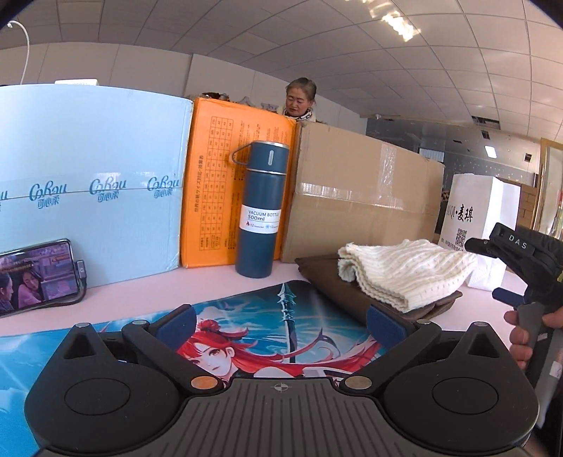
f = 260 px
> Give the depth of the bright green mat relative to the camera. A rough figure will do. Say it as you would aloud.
No bright green mat in view.
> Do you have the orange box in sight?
Yes.
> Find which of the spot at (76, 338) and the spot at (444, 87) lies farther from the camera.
The spot at (444, 87).
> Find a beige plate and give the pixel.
Can't see any beige plate.
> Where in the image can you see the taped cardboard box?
(362, 197)
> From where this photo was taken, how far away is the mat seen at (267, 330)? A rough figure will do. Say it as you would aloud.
Twelve inches.
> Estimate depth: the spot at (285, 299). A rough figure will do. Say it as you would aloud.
Fifteen inches.
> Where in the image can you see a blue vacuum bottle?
(260, 211)
